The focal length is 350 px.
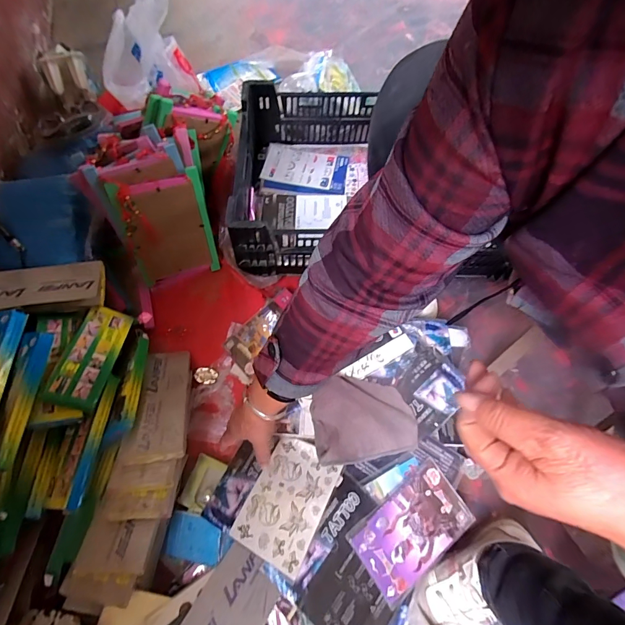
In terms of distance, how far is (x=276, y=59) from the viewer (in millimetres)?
1016

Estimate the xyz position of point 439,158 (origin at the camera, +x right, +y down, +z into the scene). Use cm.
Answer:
(7.2, -8.9, 20.3)

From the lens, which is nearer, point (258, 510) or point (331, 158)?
point (258, 510)

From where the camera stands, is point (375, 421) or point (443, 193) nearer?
point (443, 193)

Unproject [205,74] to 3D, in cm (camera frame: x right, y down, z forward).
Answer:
(-33.8, -74.6, 103.4)

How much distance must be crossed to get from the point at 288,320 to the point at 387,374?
0.961 feet

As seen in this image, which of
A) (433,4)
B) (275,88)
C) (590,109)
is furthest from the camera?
(433,4)

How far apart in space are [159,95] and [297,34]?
2.861 feet

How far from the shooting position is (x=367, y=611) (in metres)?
0.487

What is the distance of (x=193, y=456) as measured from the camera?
0.597 meters

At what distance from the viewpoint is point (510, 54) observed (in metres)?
0.149

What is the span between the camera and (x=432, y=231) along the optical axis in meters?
0.235

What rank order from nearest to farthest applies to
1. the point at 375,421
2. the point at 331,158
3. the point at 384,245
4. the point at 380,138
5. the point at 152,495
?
the point at 384,245 → the point at 380,138 → the point at 152,495 → the point at 375,421 → the point at 331,158

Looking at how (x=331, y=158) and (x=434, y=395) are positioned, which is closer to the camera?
(x=434, y=395)

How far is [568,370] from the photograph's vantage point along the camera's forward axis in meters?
0.700

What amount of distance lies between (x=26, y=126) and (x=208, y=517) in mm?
1073

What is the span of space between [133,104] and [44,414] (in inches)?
29.78

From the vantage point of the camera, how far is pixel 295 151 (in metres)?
0.857

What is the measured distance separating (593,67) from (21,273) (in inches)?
29.67

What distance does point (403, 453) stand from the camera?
56.2 cm

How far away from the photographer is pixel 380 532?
511 millimetres

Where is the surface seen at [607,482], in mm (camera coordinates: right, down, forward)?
(146, 84, 192)

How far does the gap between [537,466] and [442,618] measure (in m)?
0.420
